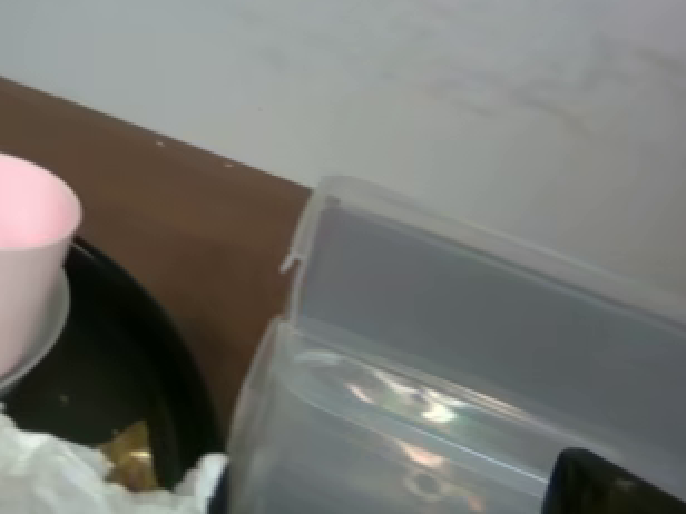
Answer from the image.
the point at (433,410) camera range: 0.427 metres
more distant of the point at (508,70) / the point at (404,477): the point at (508,70)
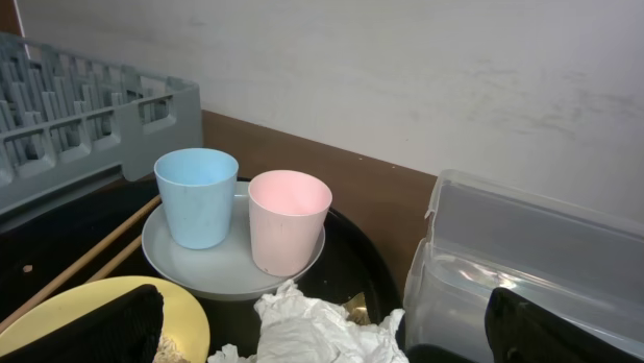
the point at (601,121) camera range: 0.489 metres
more distant of the point at (591,134) / the point at (464,296): the point at (591,134)
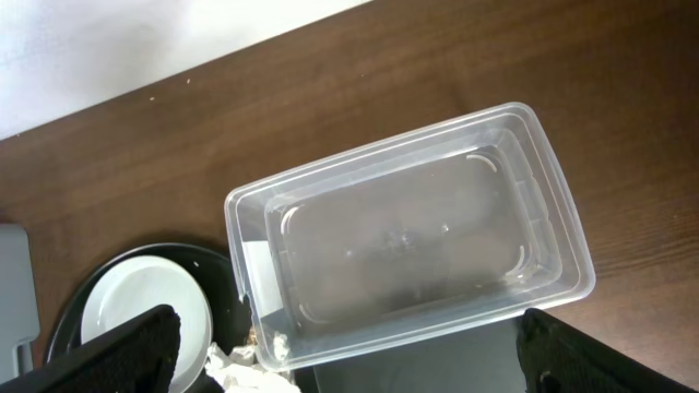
the point at (187,146) camera range: 0.501 metres
more distant of the point at (636,95) / the point at (168,69): the point at (168,69)
